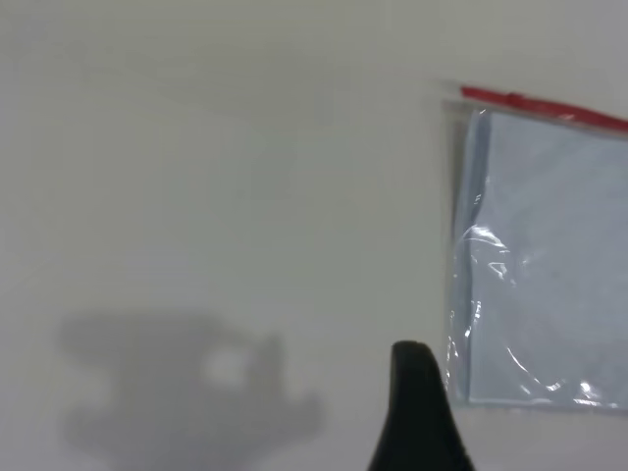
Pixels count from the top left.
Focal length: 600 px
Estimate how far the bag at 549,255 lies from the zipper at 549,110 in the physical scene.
~120 mm
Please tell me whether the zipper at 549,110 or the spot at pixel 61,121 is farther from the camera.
The zipper at 549,110 is the more distant one.
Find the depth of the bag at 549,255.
The camera is 473 mm from the bag at 549,255.
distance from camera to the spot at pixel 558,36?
Depth: 513 mm.
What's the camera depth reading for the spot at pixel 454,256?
It's 456 mm away.
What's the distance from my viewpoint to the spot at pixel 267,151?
Its depth is about 442 mm.
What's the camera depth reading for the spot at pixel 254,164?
Somewhere near 438 mm.
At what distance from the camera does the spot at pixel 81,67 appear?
The spot at pixel 81,67 sits about 426 mm away.
